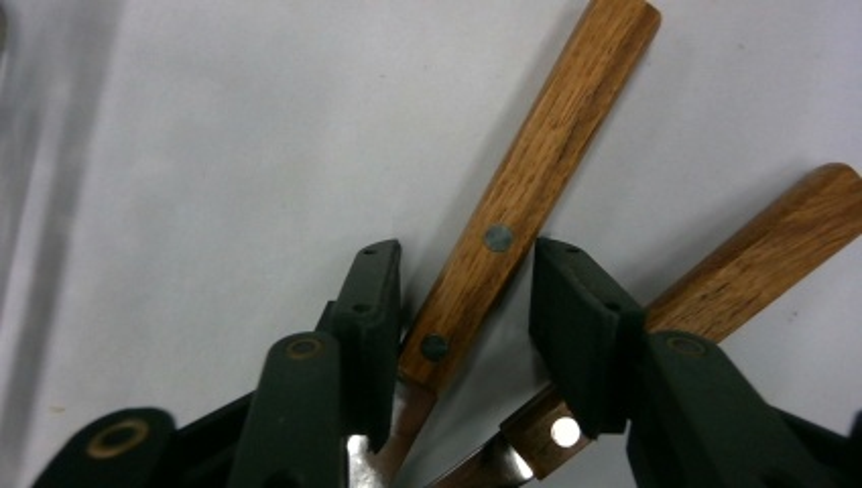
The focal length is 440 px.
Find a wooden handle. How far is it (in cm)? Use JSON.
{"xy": [619, 25], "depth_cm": 9.4}
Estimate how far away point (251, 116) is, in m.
0.11
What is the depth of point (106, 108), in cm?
10.8
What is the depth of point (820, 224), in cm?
9.5
